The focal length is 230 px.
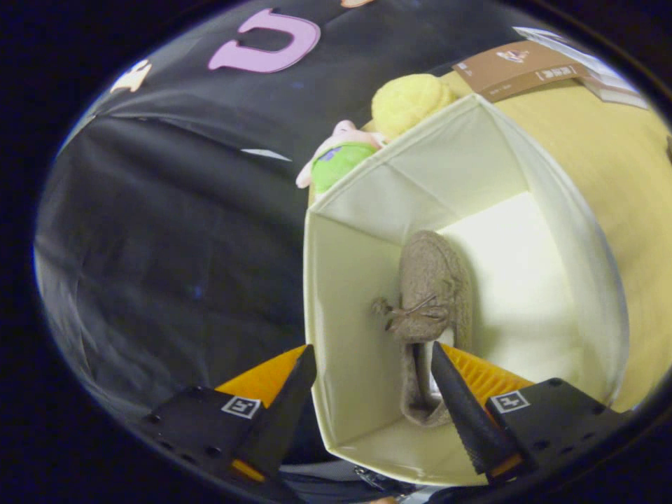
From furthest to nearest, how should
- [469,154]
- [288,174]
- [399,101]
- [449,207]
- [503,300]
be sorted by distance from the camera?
[288,174], [399,101], [449,207], [503,300], [469,154]

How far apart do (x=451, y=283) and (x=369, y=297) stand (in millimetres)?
90

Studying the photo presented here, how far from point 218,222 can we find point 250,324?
0.351 metres

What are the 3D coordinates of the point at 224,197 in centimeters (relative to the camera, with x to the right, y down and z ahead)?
(-39.0, -21.2, 70.6)

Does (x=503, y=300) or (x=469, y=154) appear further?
(x=503, y=300)

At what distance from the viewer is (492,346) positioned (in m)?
0.180

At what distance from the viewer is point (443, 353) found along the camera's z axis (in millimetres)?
115

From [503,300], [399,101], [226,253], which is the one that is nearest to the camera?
[503,300]

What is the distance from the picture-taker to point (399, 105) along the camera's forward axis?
0.946ft

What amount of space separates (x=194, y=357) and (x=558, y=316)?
0.643m

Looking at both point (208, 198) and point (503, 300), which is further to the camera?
point (208, 198)

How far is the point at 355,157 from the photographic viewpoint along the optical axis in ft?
1.319

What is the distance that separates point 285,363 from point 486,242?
0.782ft

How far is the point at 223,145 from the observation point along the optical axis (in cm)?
75.1

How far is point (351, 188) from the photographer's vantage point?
0.690 ft

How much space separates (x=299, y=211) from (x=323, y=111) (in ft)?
1.429

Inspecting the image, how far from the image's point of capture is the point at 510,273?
0.186m

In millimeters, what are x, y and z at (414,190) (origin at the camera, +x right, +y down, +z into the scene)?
(73, -69, 204)

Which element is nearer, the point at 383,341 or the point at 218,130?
the point at 383,341

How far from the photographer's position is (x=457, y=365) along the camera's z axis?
3.84 inches

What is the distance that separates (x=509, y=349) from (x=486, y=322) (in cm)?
4.5

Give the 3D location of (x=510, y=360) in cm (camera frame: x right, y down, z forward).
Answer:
(17.1, 12.8, 15.6)

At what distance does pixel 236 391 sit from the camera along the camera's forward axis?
8.2 cm
